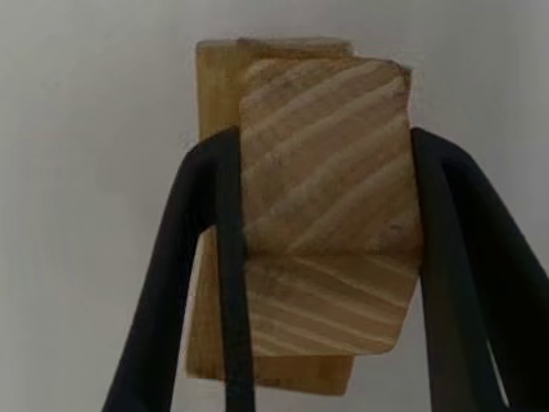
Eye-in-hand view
1. Given 9 inches, is the triangular building blocks at (x=323, y=204) nearer the camera than that?
[A] Yes
[B] No
A
2. distance the triangular building blocks at (x=323, y=204) and the spot at (x=9, y=389)
[A] 4.2 inches
[B] 11.1 inches
[C] 18.1 inches
[D] 6.8 inches
A
3. The spot at (x=232, y=8) from the spot at (x=175, y=43), distance?
0.5 inches
4. What's the depth of the spot at (x=539, y=159) in this frame?
[A] 14.5 inches
[B] 7.2 inches
B
